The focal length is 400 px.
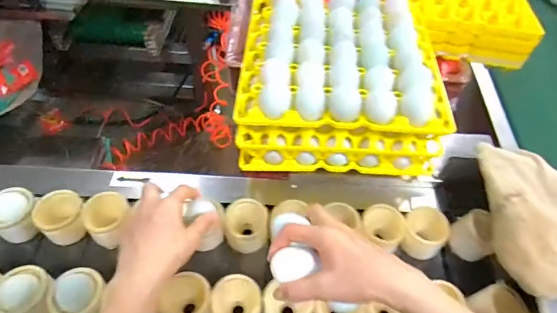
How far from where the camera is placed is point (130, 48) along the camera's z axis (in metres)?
1.814

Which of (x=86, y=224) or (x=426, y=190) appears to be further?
(x=426, y=190)

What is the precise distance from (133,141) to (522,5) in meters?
1.629

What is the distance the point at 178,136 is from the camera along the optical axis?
1.959 metres

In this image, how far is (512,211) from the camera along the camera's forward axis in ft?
1.672

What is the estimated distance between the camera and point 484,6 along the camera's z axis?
0.803 metres

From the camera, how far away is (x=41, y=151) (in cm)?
167.0

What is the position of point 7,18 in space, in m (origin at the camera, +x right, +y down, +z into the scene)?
(-0.921, -0.469, 1.419)

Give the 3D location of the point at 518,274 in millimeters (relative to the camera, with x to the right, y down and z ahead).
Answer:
(295, 145, 482)

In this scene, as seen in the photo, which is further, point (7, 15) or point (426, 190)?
point (7, 15)

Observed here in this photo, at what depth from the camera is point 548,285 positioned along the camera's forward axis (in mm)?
464

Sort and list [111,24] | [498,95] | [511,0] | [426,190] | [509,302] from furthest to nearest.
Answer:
[111,24] > [498,95] > [511,0] > [426,190] > [509,302]

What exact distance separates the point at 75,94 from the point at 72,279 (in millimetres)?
1524

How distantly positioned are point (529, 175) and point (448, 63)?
1.096 feet

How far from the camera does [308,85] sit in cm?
54.7

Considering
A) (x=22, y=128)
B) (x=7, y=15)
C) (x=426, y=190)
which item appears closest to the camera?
(x=426, y=190)

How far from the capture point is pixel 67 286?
487 mm

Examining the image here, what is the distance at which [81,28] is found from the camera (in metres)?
1.731

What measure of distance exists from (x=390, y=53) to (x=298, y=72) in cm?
15.1

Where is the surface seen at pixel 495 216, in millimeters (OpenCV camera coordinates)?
(293, 81, 532)

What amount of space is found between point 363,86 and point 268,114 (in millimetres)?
142

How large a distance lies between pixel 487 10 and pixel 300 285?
70.5 cm

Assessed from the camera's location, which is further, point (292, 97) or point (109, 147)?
point (109, 147)
